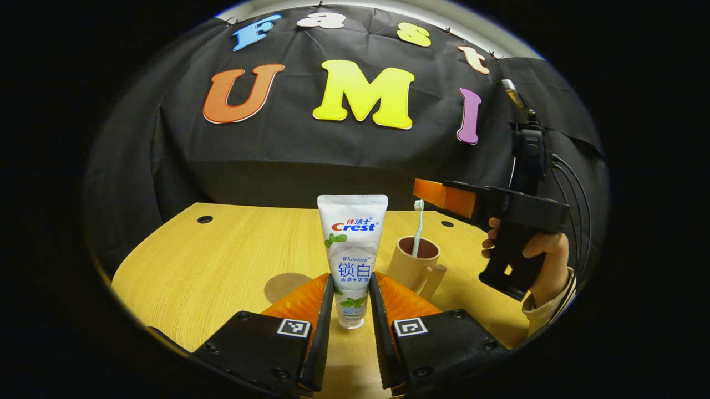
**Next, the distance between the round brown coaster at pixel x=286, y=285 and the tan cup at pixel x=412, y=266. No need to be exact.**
The distance separating the round brown coaster at pixel x=286, y=285 and the tan cup at pixel x=412, y=266 is roughly 21 cm.

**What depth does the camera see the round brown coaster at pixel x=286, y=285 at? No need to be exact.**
From where the picture was taken, the round brown coaster at pixel x=286, y=285 is about 26 cm away.

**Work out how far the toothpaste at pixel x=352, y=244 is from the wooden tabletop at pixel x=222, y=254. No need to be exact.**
Measured in 3D, the distance from the toothpaste at pixel x=352, y=244 to the wooden tabletop at pixel x=222, y=254 is 35 cm.

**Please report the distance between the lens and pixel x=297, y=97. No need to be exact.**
In camera coordinates, pixel x=297, y=97 has a depth of 46 cm.

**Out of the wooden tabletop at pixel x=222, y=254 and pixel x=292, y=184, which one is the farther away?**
Of the wooden tabletop at pixel x=222, y=254 and pixel x=292, y=184, the one with the larger depth is pixel x=292, y=184.

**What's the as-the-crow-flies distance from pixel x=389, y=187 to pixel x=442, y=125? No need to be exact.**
Between pixel x=389, y=187 and pixel x=442, y=125, the distance is 37 cm.

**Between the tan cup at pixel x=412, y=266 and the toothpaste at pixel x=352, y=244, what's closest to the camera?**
Of the toothpaste at pixel x=352, y=244 and the tan cup at pixel x=412, y=266, the one nearer the lens is the toothpaste.

